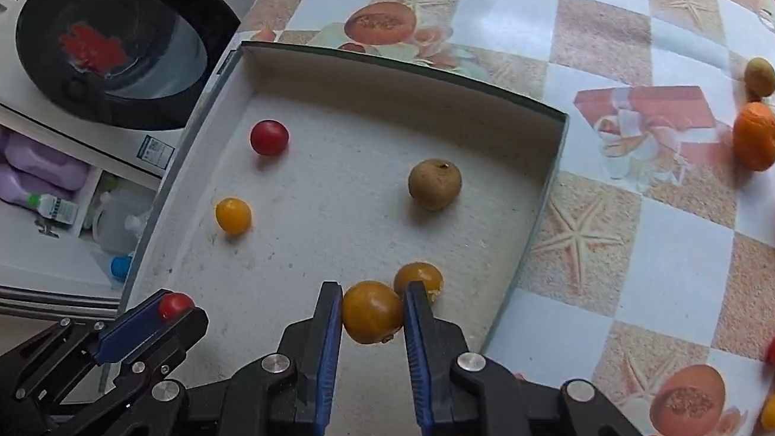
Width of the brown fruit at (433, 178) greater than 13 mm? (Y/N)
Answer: Y
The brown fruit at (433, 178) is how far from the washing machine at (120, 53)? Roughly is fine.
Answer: ~599 mm
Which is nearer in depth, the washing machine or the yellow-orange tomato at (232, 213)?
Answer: The closer one is the yellow-orange tomato.
